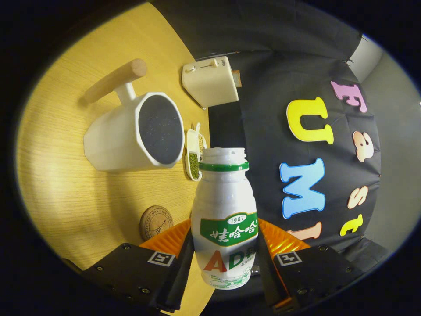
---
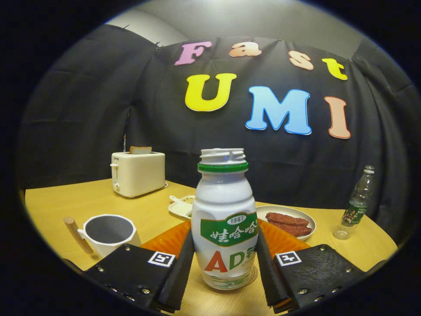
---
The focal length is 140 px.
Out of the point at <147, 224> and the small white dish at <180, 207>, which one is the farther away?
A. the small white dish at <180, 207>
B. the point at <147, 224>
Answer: A
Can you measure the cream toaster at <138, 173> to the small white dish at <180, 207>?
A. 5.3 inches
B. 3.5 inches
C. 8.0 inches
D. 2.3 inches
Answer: C
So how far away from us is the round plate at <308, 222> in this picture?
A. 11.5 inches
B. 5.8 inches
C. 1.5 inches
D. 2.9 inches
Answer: A
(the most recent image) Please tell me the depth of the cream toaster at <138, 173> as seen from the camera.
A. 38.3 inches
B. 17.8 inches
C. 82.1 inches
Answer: B
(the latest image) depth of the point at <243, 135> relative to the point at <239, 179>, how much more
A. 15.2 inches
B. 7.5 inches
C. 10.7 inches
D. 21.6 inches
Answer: D
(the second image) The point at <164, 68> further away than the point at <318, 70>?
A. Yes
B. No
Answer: A
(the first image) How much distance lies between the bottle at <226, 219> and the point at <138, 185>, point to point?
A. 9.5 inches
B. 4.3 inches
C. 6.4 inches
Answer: C
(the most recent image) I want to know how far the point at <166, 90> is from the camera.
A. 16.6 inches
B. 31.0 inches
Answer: B
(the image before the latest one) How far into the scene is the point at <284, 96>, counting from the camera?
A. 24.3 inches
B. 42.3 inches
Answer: A
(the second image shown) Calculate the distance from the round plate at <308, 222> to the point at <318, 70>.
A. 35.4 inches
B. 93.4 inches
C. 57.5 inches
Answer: A
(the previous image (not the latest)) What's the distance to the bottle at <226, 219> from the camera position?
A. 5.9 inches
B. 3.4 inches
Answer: B
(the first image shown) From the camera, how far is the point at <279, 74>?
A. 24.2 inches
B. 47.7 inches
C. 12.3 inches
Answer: A
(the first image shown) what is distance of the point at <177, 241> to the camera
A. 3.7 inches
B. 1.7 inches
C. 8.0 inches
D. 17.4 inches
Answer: A
